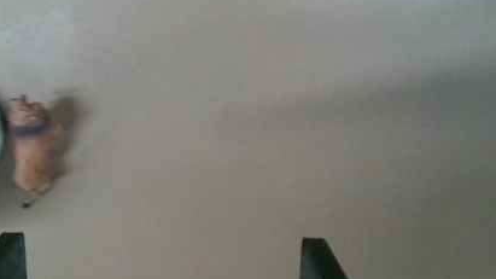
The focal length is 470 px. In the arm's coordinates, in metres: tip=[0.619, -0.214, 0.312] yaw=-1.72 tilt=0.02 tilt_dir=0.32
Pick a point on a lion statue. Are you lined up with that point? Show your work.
Lion statue: at (33, 150)
Spot straight below the gripper: (186, 127)
Error right in the picture ≈ -0.139 m
Error up in the picture ≈ -0.011 m
Picture right, in the arm's axes = (cos(yaw), sin(yaw)) = (cos(-1.72), sin(-1.72)) = (-0.149, -0.989)
Picture up, in the arm's axes = (-sin(yaw), cos(yaw)) = (0.989, -0.149)
Move = error right × picture right + error up × picture up = -0.139 × (-0.149, -0.989) + (-0.011) × (0.989, -0.149) = (0.010, 0.139) m
Target = tip + move = (0.619, -0.214) + (0.010, 0.139) = (0.629, -0.075) m
Length of the move = √(0.010² + 0.139²) = 0.139 m
Lined up (within 0.02 m)? 0.139 ≥ 0.02, so no
